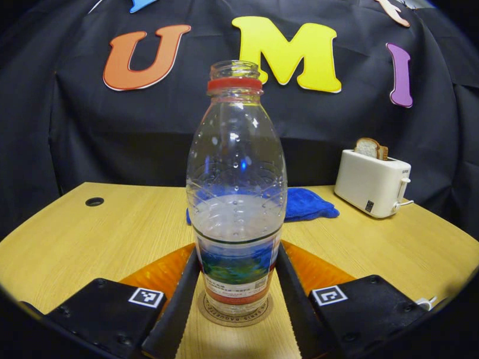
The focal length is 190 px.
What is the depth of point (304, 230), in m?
0.33
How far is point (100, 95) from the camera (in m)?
0.43
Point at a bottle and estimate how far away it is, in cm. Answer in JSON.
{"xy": [237, 183], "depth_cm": 8.6}
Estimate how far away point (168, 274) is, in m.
0.09
